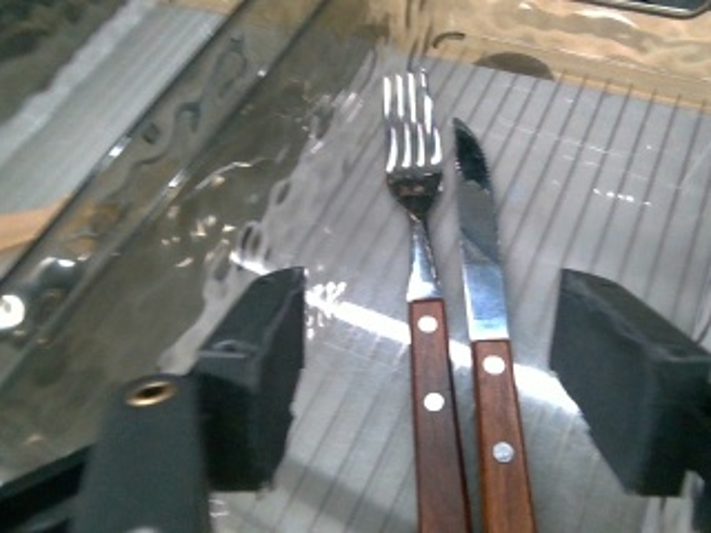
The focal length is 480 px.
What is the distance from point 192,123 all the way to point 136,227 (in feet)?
0.125

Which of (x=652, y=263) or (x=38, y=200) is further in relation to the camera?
(x=38, y=200)

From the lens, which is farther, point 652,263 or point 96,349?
point 652,263

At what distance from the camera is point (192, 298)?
154 mm

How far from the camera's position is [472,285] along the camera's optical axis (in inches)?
6.98

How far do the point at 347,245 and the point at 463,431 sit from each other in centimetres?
8.5

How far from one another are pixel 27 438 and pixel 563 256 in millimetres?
186

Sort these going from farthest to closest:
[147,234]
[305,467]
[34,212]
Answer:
[34,212]
[305,467]
[147,234]

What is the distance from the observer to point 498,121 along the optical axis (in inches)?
8.55

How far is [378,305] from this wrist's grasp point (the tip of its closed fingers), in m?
0.073

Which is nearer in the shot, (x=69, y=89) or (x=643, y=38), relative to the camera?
(x=643, y=38)

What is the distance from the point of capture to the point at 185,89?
15.3 cm

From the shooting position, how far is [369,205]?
0.207 meters

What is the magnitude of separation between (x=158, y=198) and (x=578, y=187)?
0.159 metres

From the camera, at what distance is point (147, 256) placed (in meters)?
0.132

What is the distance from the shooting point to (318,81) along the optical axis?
0.173m

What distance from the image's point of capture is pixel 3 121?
0.268 m

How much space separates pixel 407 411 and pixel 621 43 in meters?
0.185

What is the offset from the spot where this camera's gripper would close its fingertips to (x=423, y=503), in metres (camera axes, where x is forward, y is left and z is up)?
(0.030, -0.005, -0.063)

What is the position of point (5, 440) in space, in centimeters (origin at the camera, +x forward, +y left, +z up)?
(14.0, 9.8, -4.9)

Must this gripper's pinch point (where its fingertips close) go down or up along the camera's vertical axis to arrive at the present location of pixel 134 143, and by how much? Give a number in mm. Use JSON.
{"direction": "up", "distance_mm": 42}

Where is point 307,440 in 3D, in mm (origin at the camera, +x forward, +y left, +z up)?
(167, 16, -60)

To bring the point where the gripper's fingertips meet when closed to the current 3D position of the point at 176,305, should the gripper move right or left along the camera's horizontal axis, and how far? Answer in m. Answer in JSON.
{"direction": "left", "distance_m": 0.069}

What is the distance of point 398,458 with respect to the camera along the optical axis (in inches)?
6.25

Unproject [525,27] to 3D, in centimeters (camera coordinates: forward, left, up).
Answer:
(22.3, -8.1, 11.3)

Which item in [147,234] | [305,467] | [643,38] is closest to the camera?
[147,234]

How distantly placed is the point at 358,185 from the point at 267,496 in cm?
12.7
